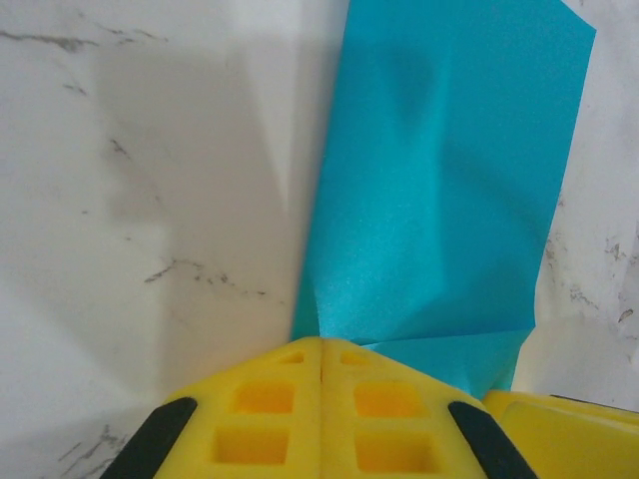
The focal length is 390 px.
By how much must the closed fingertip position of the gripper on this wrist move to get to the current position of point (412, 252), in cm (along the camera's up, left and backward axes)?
(2.6, -2.4, -0.8)

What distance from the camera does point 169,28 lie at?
6.4cm

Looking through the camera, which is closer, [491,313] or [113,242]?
[113,242]

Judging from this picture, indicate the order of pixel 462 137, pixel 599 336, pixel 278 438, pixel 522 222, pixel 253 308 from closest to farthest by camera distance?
pixel 278 438
pixel 253 308
pixel 462 137
pixel 522 222
pixel 599 336

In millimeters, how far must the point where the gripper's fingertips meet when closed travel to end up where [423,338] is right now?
35

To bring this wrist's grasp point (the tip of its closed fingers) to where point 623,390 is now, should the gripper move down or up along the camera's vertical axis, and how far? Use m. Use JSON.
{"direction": "down", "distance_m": 0.053}

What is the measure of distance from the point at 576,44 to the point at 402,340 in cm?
10.9

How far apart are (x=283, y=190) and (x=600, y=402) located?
0.211 m

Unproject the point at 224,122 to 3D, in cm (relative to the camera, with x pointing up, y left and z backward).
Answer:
(2.1, 1.7, -7.2)

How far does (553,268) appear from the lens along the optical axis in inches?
5.69

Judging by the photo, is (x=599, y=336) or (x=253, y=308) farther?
(x=599, y=336)

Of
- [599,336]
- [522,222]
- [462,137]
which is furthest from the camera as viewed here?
[599,336]

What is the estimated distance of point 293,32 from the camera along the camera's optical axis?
7.5 cm

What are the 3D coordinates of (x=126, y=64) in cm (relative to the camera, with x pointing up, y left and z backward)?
(2.8, 3.1, -6.2)

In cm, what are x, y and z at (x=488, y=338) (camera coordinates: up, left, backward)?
(-3.4, -5.7, -13.0)

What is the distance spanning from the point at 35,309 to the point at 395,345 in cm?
8.3

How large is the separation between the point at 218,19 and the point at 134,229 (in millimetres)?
39

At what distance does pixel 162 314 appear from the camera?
0.073 metres

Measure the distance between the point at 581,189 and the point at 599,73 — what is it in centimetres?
4.0

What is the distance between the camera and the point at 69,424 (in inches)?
2.68

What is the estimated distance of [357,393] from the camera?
0.069 metres

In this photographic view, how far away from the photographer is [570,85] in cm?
12.7

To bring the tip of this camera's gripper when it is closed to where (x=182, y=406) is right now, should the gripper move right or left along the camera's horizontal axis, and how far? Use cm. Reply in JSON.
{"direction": "left", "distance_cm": 2.2}

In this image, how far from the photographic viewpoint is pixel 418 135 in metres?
0.095

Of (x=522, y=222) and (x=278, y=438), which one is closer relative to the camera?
(x=278, y=438)

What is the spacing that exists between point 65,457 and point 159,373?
2.0cm

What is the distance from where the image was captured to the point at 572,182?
139 millimetres
